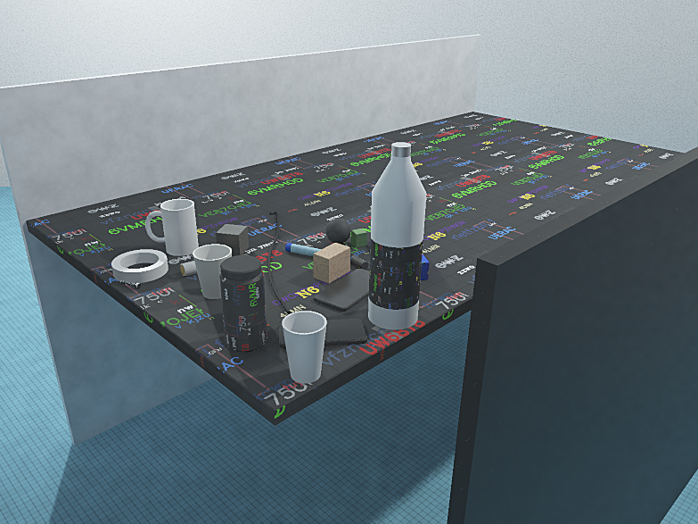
A straight line from the spot at [585, 409] to the cube at pixel [234, 238] would be 0.8 m long.
Of the cube at pixel [234, 238] and the bottle at pixel [397, 243], the camera is closer to the bottle.
A straight line from the spot at [302, 227] to the bottle at pixel [397, 243] would be 0.5 m long.
As for the spot at [205, 218] and the spot at [681, 394], the farther away is the spot at [205, 218].
